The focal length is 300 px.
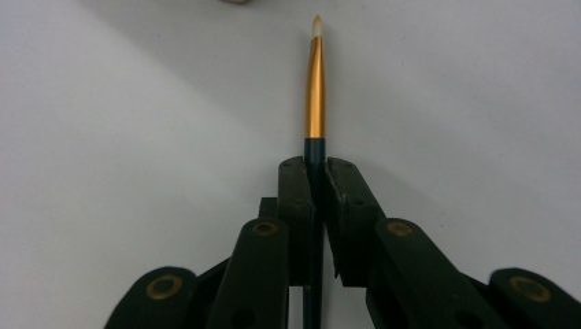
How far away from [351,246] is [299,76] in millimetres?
68

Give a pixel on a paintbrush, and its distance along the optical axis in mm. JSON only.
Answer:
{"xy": [315, 89], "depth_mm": 93}

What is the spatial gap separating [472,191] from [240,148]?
3.60 inches

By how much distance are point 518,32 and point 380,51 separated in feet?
0.179

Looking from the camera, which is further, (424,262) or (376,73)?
(376,73)

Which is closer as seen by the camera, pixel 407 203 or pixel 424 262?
pixel 424 262

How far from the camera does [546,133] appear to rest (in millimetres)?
116

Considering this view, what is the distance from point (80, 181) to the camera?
0.111 m

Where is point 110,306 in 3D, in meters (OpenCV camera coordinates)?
(-0.068, 0.054, 0.113)

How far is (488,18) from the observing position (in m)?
0.114

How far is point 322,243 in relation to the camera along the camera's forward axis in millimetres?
94

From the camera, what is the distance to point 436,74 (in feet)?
0.374

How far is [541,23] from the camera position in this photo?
11.5cm

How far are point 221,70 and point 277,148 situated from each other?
0.036 metres

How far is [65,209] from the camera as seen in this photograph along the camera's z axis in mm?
111

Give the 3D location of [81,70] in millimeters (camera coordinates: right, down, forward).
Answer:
(-78, -35, 110)

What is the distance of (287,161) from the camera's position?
4.25 inches
